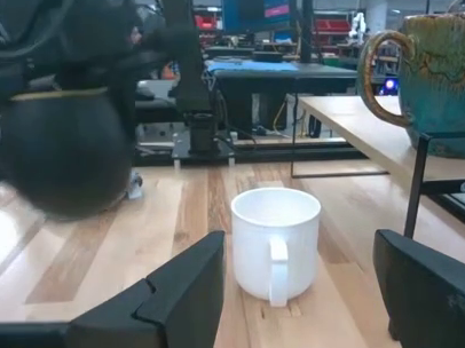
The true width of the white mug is 8 cm.
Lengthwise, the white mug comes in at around 12 cm.
